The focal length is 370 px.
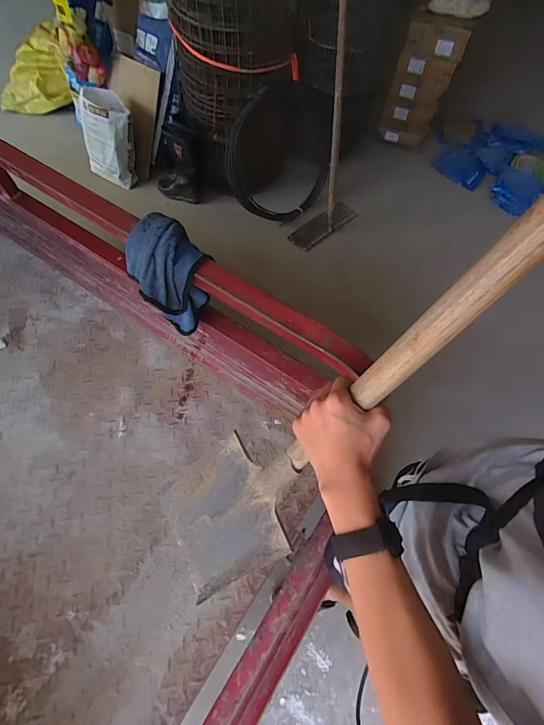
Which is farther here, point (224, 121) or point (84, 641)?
point (224, 121)

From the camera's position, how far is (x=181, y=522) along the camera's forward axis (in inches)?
28.09

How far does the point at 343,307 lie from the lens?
252.0 cm

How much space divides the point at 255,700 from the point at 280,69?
91.99 inches

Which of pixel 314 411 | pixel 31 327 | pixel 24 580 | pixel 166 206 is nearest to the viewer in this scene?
pixel 314 411

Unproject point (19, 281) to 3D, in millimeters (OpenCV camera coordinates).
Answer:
(-766, -245, 1108)

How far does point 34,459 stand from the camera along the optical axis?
876mm

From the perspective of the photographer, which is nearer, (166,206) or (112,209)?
(112,209)

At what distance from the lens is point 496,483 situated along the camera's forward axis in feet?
1.36

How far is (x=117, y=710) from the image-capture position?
68.3 centimetres

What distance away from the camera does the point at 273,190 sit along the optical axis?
7.085ft

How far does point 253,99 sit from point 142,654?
2095 millimetres

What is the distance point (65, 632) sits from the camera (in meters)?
0.73

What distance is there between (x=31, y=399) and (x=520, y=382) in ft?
5.58

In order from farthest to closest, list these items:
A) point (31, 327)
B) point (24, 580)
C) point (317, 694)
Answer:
point (317, 694)
point (31, 327)
point (24, 580)

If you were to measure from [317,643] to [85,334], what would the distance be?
121.3 cm

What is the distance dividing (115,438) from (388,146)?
8.178 ft

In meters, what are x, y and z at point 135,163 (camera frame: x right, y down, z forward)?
(-0.807, -1.178, 2.159)

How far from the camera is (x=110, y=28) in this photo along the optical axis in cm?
195.9

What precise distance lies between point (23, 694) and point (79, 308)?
876 millimetres

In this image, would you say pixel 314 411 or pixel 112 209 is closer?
pixel 314 411

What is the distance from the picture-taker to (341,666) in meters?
1.17

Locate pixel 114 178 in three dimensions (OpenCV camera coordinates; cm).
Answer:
(-92.7, -108.4, 215.1)
